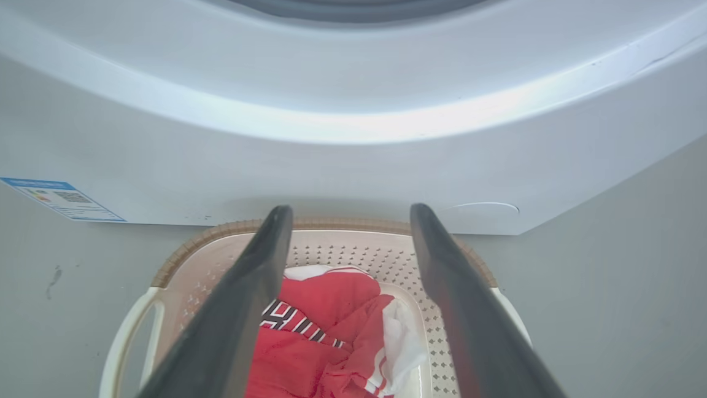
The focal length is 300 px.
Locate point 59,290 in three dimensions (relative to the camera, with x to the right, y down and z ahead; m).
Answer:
(-0.360, 0.113, 0.358)

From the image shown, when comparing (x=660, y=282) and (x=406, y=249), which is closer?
(x=406, y=249)

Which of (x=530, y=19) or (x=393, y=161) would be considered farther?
(x=393, y=161)

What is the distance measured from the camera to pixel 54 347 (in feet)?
1.093

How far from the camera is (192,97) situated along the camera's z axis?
0.203m

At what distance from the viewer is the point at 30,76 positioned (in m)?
0.169

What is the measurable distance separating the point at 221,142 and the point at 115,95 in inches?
2.70

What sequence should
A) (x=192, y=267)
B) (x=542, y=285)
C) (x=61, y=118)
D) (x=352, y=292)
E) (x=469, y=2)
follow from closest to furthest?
(x=469, y=2)
(x=61, y=118)
(x=192, y=267)
(x=352, y=292)
(x=542, y=285)

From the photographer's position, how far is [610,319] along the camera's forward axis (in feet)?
1.411

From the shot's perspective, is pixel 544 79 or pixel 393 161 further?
pixel 393 161

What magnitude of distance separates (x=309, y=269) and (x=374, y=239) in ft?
0.296

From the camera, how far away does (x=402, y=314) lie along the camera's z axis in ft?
1.259

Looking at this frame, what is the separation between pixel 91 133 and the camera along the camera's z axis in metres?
0.217

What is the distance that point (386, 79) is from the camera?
198 millimetres

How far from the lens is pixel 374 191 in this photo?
0.973ft

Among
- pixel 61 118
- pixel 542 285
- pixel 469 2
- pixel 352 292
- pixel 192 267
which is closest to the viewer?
pixel 469 2

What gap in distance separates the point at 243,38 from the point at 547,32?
0.575ft

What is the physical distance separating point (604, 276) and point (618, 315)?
58 millimetres

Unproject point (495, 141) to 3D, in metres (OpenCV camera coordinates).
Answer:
(0.107, -0.043, 0.223)

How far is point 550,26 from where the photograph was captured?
16.3 cm

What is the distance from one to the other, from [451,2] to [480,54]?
0.139 ft

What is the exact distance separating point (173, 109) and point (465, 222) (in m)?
0.322

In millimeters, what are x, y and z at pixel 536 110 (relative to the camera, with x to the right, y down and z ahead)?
(122, -59, 196)
